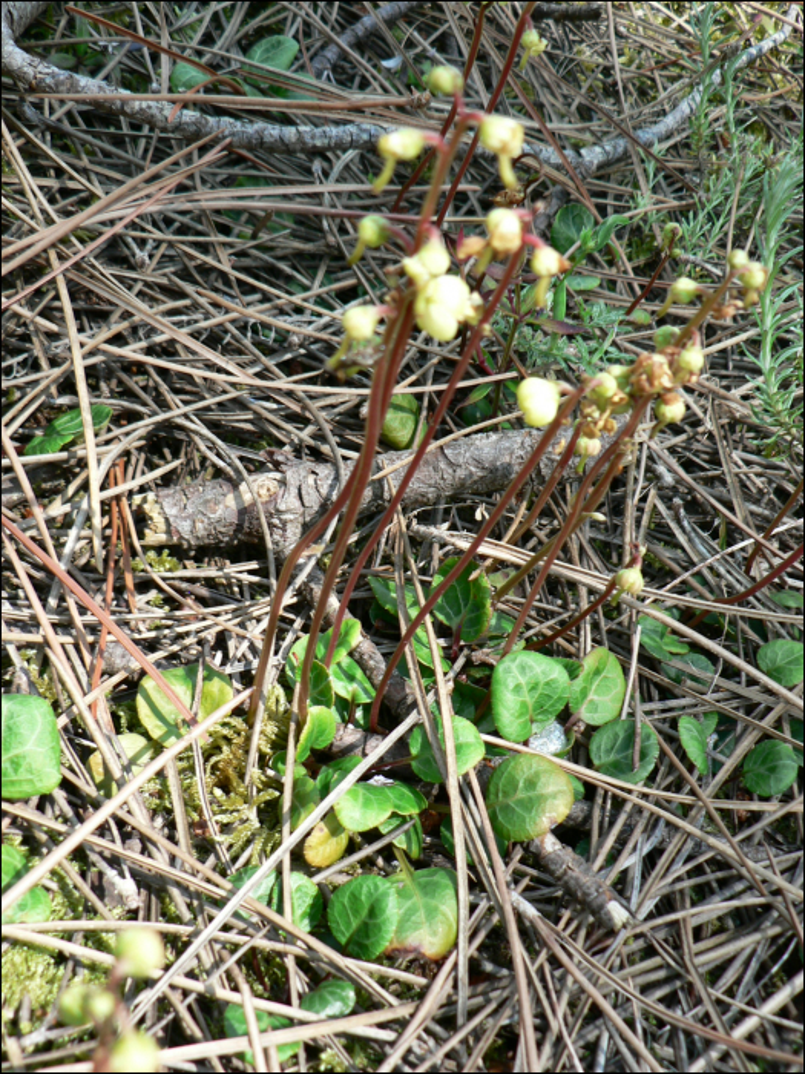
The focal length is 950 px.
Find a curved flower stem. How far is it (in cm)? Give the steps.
Location: (420, 451)
Endpoints: (325, 663), (515, 255)
Apparent size = sqrt((515 - 325)**2 + (663 - 255)**2) = 450 px
Real size ~ 11.3 cm
Distance from the camera = focal length * real size / apparent size = 950 * 11.3 / 450 = 23.9 cm
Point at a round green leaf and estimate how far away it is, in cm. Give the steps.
Location: (184, 691)
Endpoints: (140, 720), (227, 675)
Apparent size = sqrt((227 - 140)**2 + (720 - 675)**2) = 98 px
Real size ~ 3.1 cm
Distance from the camera = focal length * real size / apparent size = 950 * 3.1 / 98 = 30.1 cm
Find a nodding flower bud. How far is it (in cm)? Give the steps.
Location: (503, 144)
Endpoints: (496, 115), (514, 189)
Apparent size = sqrt((514 - 496)**2 + (189 - 115)**2) = 76 px
Real size ~ 1.6 cm
Distance from the camera = focal length * real size / apparent size = 950 * 1.6 / 76 = 20.0 cm
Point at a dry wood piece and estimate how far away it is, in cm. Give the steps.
Location: (321, 485)
Endpoints: (146, 531), (606, 444)
Apparent size = sqrt((606 - 146)**2 + (531 - 444)**2) = 468 px
Real size ~ 16.8 cm
Distance from the camera = focal length * real size / apparent size = 950 * 16.8 / 468 = 34.1 cm
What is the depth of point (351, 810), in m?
0.28
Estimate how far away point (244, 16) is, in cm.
45.5
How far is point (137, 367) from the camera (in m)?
0.37
